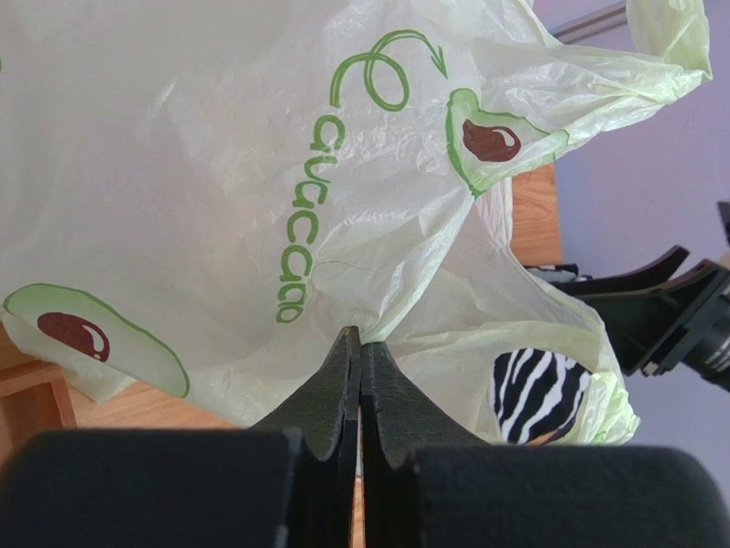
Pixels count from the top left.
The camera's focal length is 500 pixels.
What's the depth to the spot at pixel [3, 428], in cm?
27 cm.

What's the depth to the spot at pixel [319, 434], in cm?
8 cm.

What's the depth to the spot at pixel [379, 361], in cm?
12 cm.

